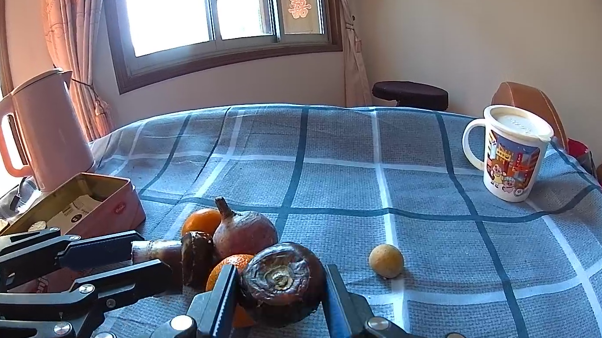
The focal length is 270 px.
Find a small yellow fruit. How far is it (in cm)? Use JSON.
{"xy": [384, 259], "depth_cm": 18.0}
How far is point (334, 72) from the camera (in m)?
2.053
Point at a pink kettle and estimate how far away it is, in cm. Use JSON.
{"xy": [54, 142], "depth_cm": 35.3}
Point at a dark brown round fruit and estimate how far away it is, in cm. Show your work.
Location: (282, 282)
Opposite edges: (249, 314), (315, 256)
Span in the image = √((315 − 249)² + (314 − 256)²) = 88 px
Physical span ≈ 3.6 cm
Distance = focal length × physical span ÷ span in the image = 270 × 3.6 ÷ 88 = 11.0 cm
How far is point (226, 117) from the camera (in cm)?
41.8
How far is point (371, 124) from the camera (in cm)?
35.2
